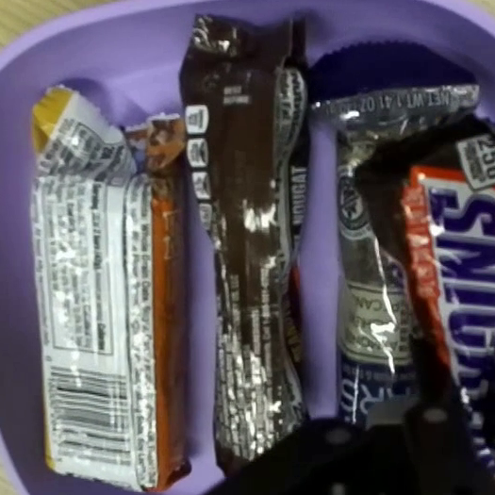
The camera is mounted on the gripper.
in the frame, does the white-and-orange bar located at [89, 327] sit left or right of the brown bar located at [251, 214]?
Left

In this photo, which way must the silver-and-blue bar located at [378, 309] travel vertically to reach the brown bar located at [251, 214]: up or down?
Up

As seen in the frame, should the white-and-orange bar located at [89, 327] be carried up or down to reach the brown bar located at [251, 214]?
Up

